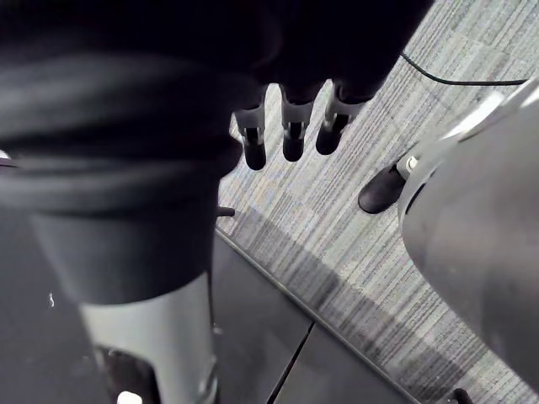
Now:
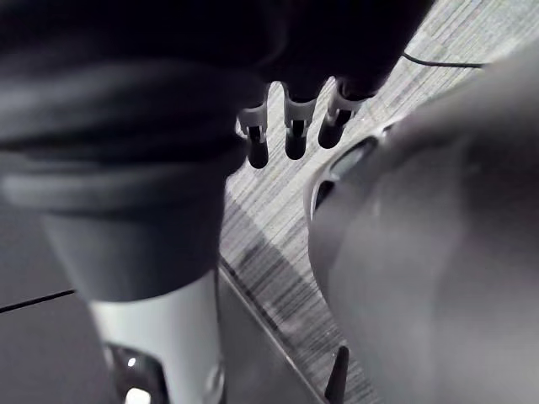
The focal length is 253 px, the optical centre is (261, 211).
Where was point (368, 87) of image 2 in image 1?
on the gripper
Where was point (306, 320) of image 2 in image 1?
[408, 365]
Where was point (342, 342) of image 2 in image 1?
[456, 385]
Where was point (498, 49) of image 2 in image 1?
out of view
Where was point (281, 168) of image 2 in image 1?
[347, 200]
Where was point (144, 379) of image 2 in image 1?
on the gripper
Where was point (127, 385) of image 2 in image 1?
on the gripper
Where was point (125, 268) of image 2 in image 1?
on the gripper
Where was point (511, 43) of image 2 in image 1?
out of view
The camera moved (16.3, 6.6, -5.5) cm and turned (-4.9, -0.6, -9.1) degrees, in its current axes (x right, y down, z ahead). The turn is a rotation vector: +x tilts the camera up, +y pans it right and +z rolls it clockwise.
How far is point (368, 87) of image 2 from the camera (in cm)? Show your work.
Same point in image 1: it moves with the camera, so can't triangulate
Depth ~ 9.9 cm
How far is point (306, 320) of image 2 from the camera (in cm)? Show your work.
Same point in image 1: (408, 365)
Lens distortion: small
Corrected for the turn = (408, 365) rotated by (4.9, 0.6, 9.1) degrees = (381, 358)
Shift in x = 381 - 306 = 75 px
Pixels from centre = 381 - 261 = 120 px
Depth = (focal length * move right - pixels from centre * move ahead) / shift = (253 * 16.3 - 120 * (-5.5)) / 75 = (4123.9 - (-660)) / 75 = 4783.9 / 75 = 63.8 cm
